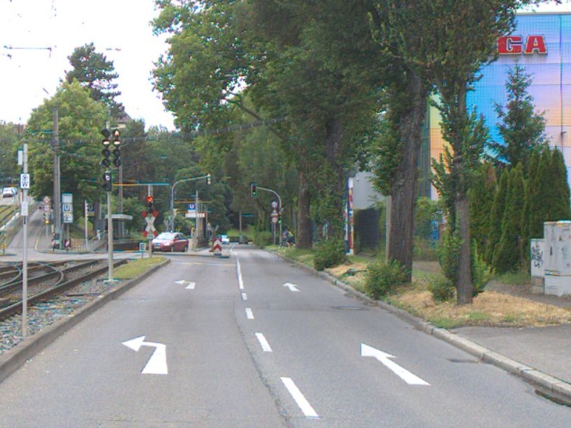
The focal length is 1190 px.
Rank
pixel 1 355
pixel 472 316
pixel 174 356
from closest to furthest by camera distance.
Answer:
pixel 1 355
pixel 174 356
pixel 472 316

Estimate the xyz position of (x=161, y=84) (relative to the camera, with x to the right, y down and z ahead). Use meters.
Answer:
(-7.13, -7.10, 68.44)

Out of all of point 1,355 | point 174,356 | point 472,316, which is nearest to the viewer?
point 1,355

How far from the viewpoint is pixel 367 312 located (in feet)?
85.3

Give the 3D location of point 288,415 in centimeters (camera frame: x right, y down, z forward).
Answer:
(2, 172, 1070)

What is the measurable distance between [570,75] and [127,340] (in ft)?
174

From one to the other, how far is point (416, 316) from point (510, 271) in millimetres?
12974

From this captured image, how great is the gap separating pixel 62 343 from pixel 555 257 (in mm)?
14391

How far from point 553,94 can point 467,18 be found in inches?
1847

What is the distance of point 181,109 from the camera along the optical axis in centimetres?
6693

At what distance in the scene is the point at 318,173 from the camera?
55035 mm

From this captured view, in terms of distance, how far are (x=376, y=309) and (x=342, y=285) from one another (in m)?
9.60

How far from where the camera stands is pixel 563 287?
2735 centimetres

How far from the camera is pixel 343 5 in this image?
96.3 ft

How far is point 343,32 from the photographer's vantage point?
29031 millimetres

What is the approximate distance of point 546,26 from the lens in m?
67.0

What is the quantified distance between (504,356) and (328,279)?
25.8 m

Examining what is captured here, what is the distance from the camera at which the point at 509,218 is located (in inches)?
1416

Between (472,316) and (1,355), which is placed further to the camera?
(472,316)

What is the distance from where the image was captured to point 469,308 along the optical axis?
853 inches

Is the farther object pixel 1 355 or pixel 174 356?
pixel 174 356

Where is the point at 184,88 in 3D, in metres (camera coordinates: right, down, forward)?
(-5.80, -6.86, 68.29)
